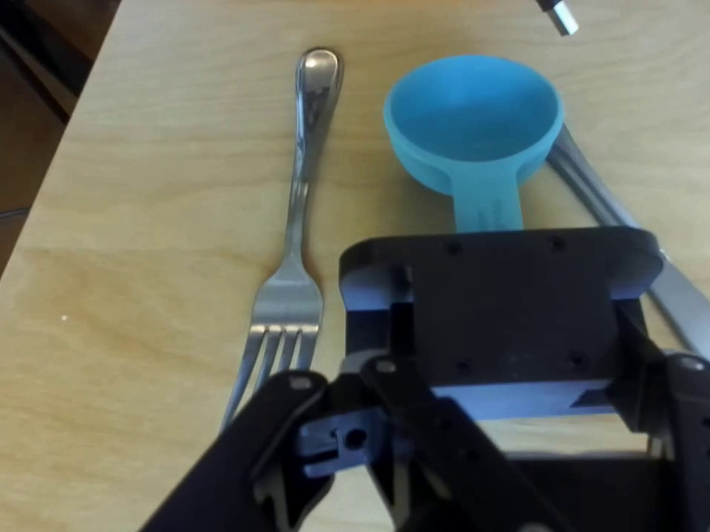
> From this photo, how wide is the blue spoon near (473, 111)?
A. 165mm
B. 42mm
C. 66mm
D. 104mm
C.
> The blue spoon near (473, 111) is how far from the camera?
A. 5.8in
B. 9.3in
B.
